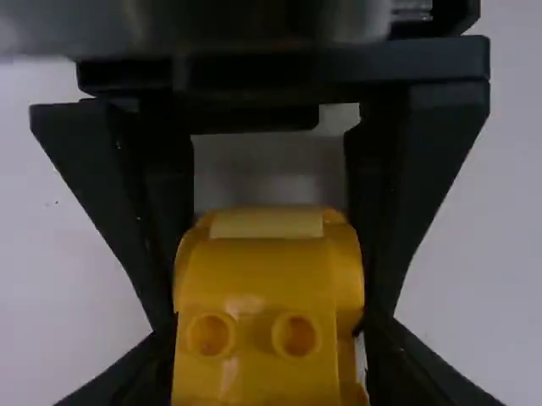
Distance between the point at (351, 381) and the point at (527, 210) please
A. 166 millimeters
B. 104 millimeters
B.
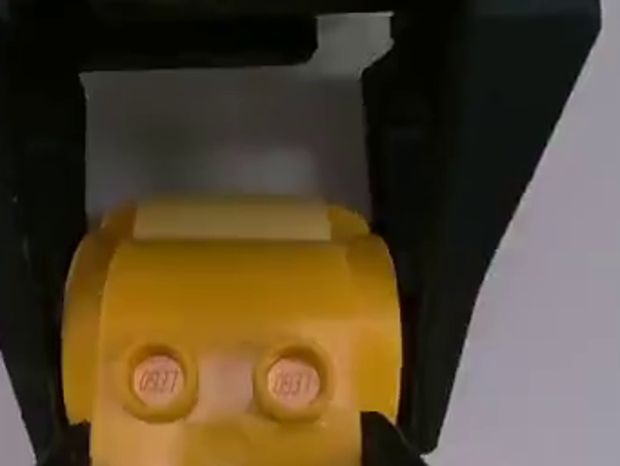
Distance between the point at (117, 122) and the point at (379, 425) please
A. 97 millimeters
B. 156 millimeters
A.
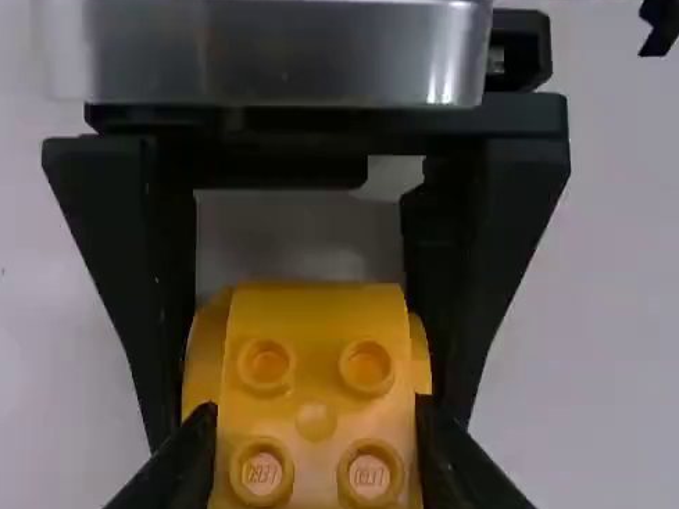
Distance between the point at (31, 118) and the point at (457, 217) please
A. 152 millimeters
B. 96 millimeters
A.
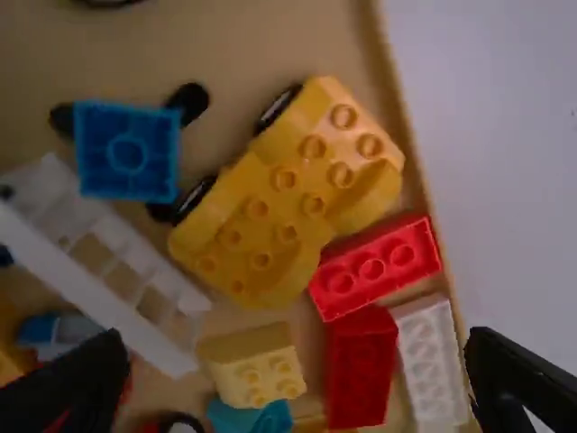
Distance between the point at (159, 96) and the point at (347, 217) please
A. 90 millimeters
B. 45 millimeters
A.
